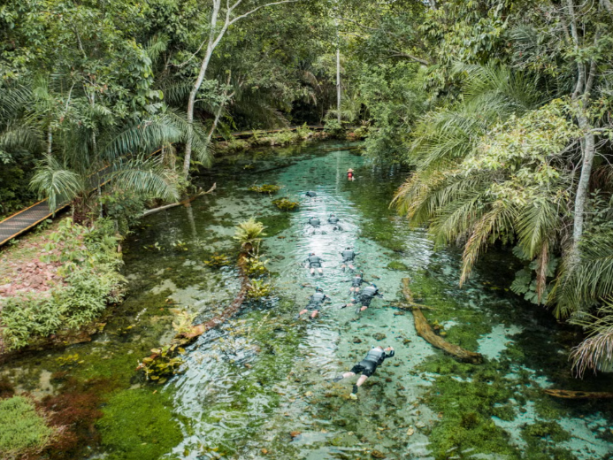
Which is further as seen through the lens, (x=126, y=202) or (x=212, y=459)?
(x=126, y=202)

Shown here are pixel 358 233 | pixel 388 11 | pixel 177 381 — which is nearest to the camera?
pixel 177 381

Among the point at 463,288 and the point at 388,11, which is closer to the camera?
the point at 463,288

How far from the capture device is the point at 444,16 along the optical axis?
9744mm

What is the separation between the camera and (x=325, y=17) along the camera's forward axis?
52.9ft

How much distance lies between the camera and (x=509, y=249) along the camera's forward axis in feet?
32.1

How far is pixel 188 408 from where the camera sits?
15.9 ft

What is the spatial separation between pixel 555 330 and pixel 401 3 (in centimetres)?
1110

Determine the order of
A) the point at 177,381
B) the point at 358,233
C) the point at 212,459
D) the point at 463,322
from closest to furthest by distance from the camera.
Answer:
the point at 212,459 → the point at 177,381 → the point at 463,322 → the point at 358,233

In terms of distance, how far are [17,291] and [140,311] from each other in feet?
6.06

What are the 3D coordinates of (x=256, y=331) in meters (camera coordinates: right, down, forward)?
(-0.76, 1.55, 6.42)

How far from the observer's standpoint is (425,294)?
759 centimetres

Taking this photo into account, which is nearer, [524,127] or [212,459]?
[212,459]

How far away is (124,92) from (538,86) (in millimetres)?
7732

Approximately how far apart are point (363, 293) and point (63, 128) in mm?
6613

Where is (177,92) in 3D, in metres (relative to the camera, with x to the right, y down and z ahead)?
(-4.62, -4.92, 14.69)

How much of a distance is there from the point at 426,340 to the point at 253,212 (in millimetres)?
7549

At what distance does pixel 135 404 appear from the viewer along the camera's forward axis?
484 cm

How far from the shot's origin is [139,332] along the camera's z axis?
630cm

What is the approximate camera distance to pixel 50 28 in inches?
337

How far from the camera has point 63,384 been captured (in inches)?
200

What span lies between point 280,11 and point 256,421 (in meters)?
16.5

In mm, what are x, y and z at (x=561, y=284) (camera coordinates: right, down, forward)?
(3619, 770, 6100)
